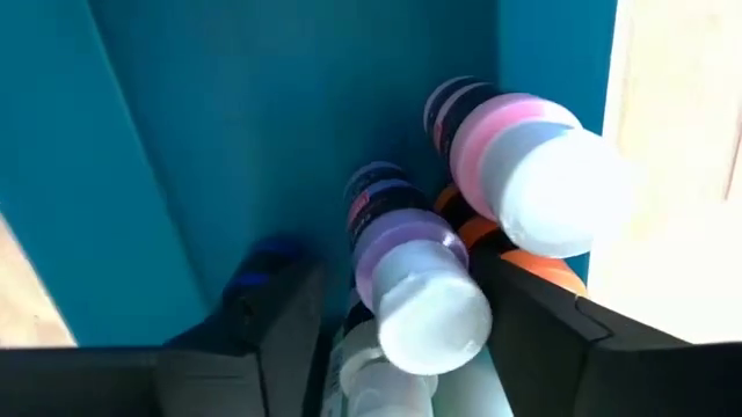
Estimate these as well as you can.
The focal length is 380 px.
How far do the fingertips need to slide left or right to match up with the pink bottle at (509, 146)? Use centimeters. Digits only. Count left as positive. -2.1
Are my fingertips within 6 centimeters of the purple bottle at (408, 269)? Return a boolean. true
